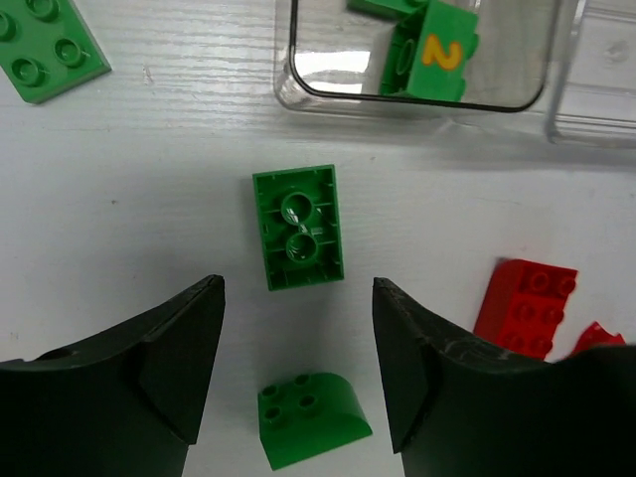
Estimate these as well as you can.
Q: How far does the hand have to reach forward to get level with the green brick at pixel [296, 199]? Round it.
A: 3 centimetres
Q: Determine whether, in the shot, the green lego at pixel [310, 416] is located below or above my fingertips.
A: below
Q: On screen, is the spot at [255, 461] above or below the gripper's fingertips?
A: below
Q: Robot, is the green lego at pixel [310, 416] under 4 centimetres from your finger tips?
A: no
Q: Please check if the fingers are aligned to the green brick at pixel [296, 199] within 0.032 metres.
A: yes
